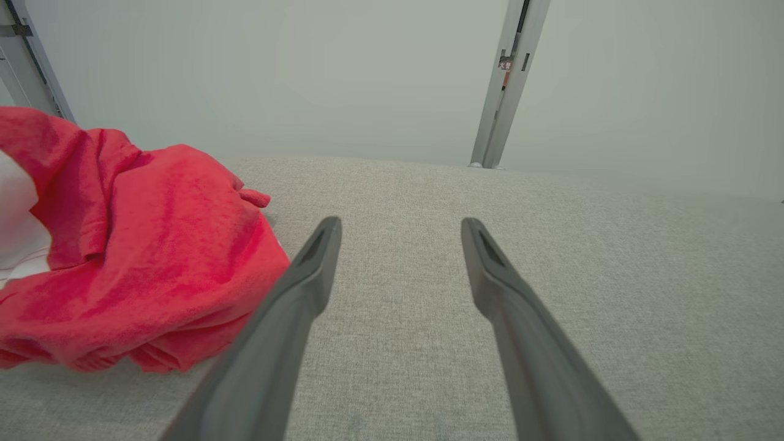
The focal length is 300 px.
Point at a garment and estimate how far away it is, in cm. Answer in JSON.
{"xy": [145, 261], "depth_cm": 15.2}
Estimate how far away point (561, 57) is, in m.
0.611
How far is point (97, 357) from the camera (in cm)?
13.6
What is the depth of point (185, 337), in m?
0.167
